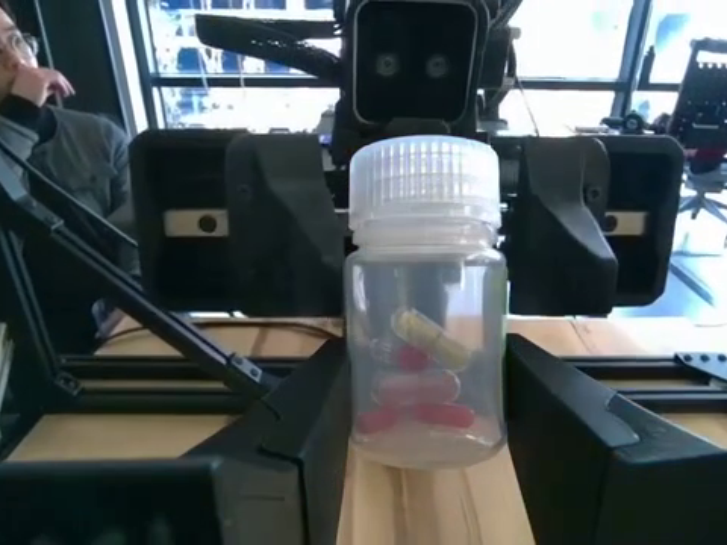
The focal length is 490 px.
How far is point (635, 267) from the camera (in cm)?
17.4
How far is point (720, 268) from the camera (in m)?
2.857
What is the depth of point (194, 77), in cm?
337.1
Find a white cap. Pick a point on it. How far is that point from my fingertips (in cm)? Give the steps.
Where the fingertips would meet: pixel (426, 357), depth ≈ 10.9 cm
White cap: pixel (421, 176), depth ≈ 9.1 cm
Ahead = object depth - fingertip depth = 9.1 - 10.9 = -1.8 cm
Right of the fingertips ≈ -0.3 cm
Down from the fingertips ≈ -3.6 cm
Distance = √(ahead² + right² + down²) = √((-1.8)² + (-0.3)² + (-3.6)²) = 4.0 cm
